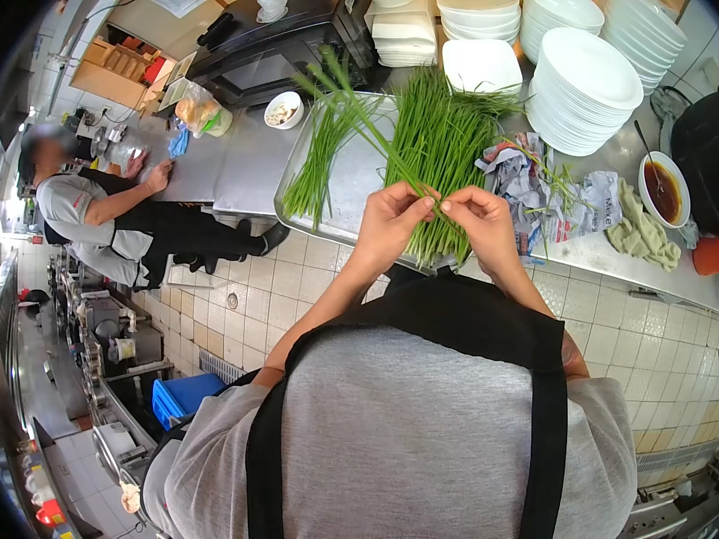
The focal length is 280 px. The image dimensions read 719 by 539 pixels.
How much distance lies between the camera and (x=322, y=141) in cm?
58.9

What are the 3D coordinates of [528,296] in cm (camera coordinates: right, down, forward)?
(19.8, 3.0, 28.1)

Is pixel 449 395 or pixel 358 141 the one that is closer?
pixel 449 395

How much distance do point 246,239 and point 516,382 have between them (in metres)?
1.799

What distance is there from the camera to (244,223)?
5.810 feet

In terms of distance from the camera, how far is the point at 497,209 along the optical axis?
28.2cm

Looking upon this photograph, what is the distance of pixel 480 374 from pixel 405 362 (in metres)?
0.060

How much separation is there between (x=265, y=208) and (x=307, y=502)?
646 mm

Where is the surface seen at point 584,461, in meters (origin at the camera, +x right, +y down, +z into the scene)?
(0.149, 0.129, 0.103)

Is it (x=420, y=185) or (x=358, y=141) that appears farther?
(x=358, y=141)

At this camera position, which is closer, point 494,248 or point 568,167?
point 494,248

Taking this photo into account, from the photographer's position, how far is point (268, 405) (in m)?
0.197

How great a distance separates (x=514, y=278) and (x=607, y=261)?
0.342 meters

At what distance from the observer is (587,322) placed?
41.23 inches

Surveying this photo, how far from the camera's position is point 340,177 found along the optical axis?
57.9 centimetres

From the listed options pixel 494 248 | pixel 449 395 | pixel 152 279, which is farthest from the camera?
pixel 152 279

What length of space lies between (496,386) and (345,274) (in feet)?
0.653

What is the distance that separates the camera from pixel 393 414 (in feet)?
0.583

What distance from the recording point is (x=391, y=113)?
1.802 feet

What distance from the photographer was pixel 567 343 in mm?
282

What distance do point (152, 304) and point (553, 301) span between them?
3489 millimetres

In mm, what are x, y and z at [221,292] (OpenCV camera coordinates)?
(-1032, 164, 1888)

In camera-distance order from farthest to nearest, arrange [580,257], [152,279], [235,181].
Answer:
[152,279], [235,181], [580,257]
